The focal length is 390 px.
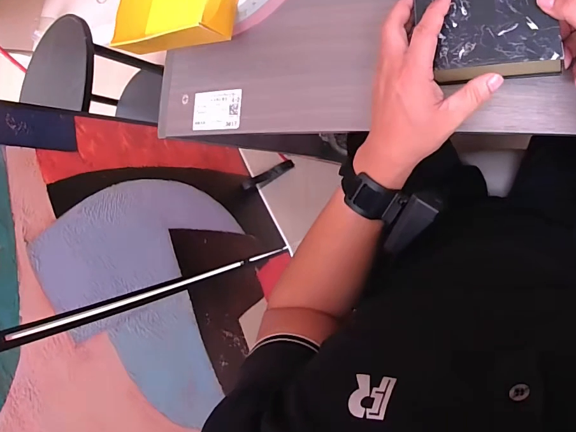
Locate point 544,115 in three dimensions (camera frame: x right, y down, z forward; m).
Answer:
(0.244, -0.096, 0.311)

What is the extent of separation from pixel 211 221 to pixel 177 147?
0.735 feet

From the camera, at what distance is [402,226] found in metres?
0.356

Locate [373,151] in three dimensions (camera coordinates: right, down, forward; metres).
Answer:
(0.078, -0.059, 0.349)

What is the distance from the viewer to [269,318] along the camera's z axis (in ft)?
1.300

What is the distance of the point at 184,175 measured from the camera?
3.171 ft

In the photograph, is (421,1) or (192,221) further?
(192,221)

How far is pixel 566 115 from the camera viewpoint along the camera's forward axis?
0.990ft

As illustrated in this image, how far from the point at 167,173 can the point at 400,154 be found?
70.2 cm

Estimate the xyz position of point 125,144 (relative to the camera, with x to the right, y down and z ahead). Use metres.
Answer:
(-0.375, -0.145, 0.822)

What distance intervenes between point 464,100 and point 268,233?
2.867ft

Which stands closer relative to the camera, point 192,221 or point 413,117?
point 413,117

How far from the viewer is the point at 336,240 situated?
0.389m

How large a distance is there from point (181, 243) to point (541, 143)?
722 millimetres

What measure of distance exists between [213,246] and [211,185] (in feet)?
0.616

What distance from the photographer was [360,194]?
0.355 m

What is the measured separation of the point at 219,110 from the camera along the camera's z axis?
49.3 cm

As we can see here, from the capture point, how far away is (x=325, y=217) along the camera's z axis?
40.5cm

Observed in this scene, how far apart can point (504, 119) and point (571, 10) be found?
14.0cm

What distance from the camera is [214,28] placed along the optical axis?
38.1 cm
